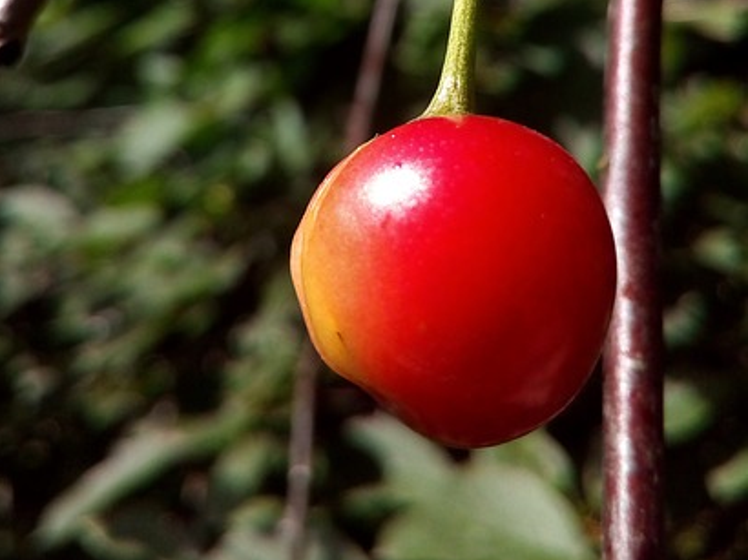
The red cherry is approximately 1.7 cm in width.
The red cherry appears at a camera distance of 9.8 cm.
